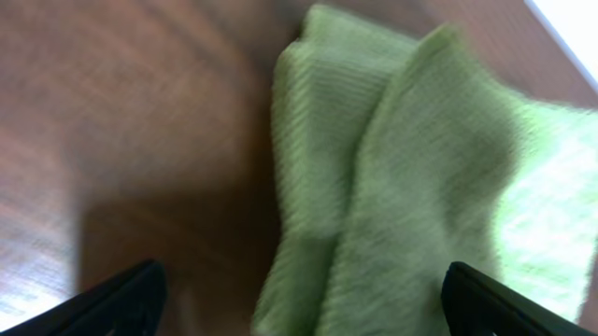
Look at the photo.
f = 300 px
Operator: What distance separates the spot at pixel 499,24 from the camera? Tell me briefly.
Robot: Around 6.8 inches.
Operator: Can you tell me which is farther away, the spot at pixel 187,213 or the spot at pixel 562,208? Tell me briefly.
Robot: The spot at pixel 562,208, I'd say.
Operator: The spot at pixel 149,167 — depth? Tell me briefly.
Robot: I'd say 4.0 inches.
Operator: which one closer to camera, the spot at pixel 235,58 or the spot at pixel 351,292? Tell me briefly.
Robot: the spot at pixel 351,292
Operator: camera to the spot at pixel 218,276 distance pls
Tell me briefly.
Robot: The camera is 4.2 inches from the spot at pixel 218,276.
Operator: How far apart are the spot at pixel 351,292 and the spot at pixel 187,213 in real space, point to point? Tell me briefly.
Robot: 2.4 inches or so.
